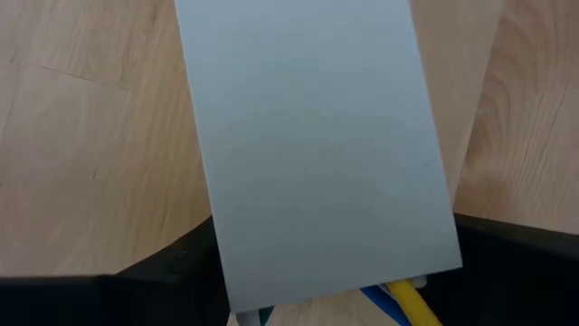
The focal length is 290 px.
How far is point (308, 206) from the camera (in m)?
0.072
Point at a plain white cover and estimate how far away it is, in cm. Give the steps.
Position in the image: (332, 214)
Endpoints: (203, 157), (430, 115)
Apparent size = sqrt((430 - 203)**2 + (157 - 115)**2) = 231 px
Physical size ~ 5.8 cm
Distance from the camera = focal length * physical size / apparent size = 290 * 5.8 / 231 = 7.3 cm
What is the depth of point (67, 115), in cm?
10.9
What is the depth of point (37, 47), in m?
0.109
